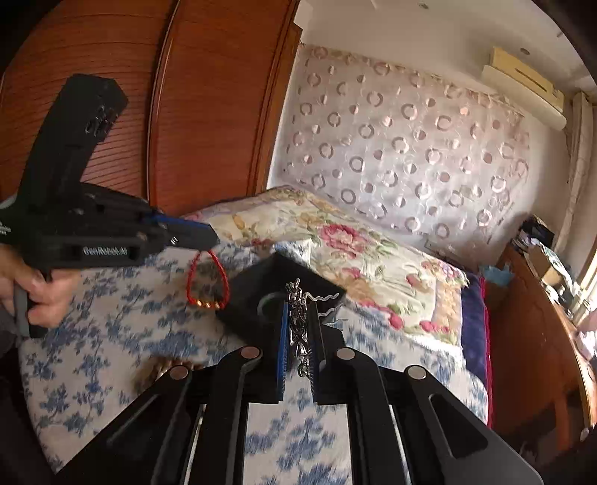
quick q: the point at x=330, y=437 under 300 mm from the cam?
yes

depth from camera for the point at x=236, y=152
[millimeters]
1183 mm

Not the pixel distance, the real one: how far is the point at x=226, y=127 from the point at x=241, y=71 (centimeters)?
32.2 cm

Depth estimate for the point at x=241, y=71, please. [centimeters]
87.6 cm

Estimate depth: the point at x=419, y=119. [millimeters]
1499 mm

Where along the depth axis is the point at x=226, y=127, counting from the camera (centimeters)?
102.4 cm

